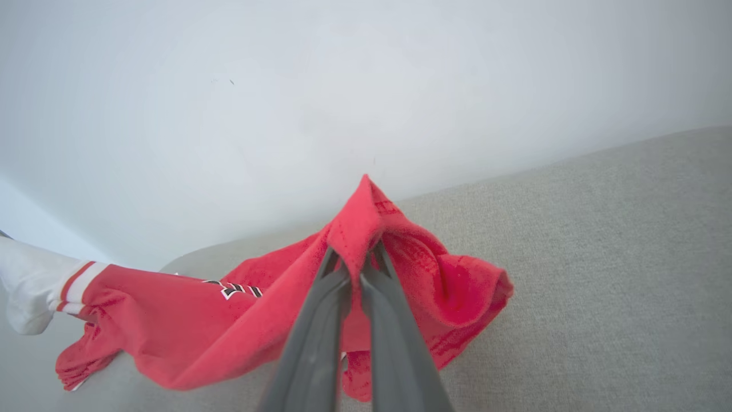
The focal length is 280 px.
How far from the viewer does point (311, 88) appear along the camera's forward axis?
503 mm

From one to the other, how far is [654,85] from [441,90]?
1.102 feet

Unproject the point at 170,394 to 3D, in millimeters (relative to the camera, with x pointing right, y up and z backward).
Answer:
(-223, -217, -311)

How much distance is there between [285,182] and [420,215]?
369 mm

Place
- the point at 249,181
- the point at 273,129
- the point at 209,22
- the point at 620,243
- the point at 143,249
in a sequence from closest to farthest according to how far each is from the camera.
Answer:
the point at 620,243
the point at 209,22
the point at 273,129
the point at 249,181
the point at 143,249

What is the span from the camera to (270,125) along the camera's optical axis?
55.9cm

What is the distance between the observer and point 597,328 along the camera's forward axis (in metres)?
0.209

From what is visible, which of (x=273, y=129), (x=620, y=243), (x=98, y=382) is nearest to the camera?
(x=620, y=243)

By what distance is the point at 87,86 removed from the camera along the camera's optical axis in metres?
0.564

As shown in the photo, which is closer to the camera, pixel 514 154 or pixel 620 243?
pixel 620 243

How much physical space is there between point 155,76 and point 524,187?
0.677 meters

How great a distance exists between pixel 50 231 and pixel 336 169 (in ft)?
3.661

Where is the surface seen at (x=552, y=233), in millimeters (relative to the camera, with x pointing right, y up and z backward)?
(195, -30, -288)

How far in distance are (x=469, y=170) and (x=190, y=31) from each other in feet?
1.866

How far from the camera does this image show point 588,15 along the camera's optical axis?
1.253 feet

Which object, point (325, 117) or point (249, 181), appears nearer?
point (325, 117)

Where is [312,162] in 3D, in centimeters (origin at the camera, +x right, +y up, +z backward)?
(-11.1, 9.1, -60.0)

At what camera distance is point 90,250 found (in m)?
0.961

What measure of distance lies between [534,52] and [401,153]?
0.268 meters

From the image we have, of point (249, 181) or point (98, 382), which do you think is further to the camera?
point (249, 181)

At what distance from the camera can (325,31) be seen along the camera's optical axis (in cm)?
44.4

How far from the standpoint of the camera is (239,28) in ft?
1.506

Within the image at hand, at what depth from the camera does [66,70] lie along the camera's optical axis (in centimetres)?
54.9
